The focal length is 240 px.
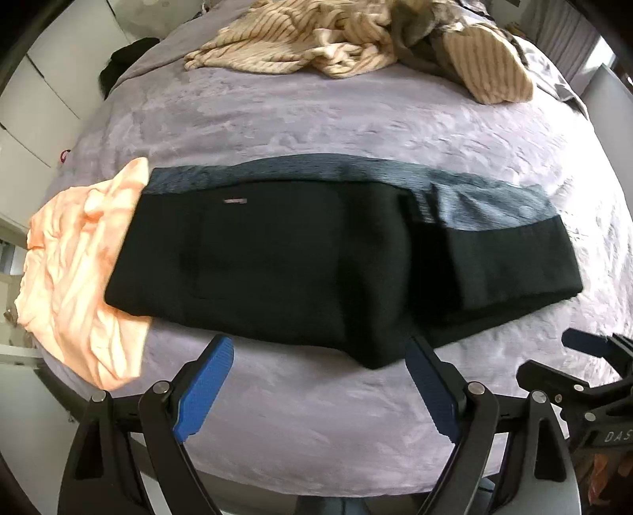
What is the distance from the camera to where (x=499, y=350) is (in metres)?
0.197

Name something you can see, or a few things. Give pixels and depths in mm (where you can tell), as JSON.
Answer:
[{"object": "peach garment", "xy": [75, 269]}, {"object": "bed", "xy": [316, 415], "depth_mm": 204}]

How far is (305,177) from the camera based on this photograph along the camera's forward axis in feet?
0.790

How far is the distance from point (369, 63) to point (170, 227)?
1.397 feet

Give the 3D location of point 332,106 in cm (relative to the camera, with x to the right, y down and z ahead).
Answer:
(2.0, -23.5, 29.6)

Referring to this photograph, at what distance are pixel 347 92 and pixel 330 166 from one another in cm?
18.2

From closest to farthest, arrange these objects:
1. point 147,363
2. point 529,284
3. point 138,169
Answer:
1. point 529,284
2. point 147,363
3. point 138,169

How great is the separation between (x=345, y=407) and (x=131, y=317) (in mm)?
256

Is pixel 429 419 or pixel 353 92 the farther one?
pixel 353 92

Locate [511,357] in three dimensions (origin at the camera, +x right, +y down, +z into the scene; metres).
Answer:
(0.209, 0.095, 0.192)

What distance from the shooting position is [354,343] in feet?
0.660

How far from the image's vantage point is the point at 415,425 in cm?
19.5

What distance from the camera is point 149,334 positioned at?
225 mm

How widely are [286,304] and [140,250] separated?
18.3 centimetres

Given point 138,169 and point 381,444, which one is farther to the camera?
point 138,169

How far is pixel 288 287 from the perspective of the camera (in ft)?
0.730

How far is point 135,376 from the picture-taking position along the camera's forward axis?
207 mm

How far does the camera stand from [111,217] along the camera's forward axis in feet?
0.796
